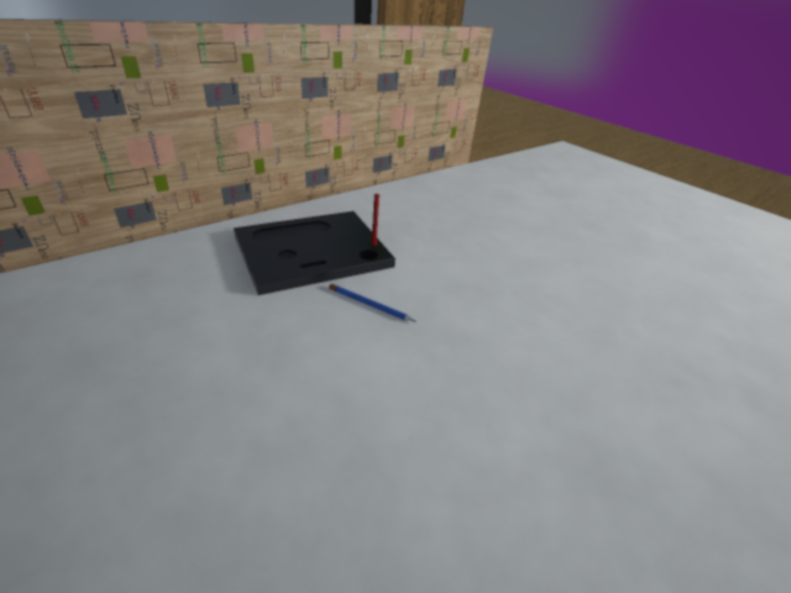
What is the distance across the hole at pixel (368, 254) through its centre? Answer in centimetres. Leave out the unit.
2.2
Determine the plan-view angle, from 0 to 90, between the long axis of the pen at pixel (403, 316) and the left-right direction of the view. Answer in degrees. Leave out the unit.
29
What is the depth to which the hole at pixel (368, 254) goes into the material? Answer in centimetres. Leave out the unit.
1.0
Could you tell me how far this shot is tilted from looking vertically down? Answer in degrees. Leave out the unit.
53
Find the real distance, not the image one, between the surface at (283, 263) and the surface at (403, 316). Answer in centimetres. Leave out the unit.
14.5
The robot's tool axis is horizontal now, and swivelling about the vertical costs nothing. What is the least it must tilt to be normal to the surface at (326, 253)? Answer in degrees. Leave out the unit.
90
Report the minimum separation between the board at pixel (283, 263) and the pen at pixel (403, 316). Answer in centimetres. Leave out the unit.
1.2
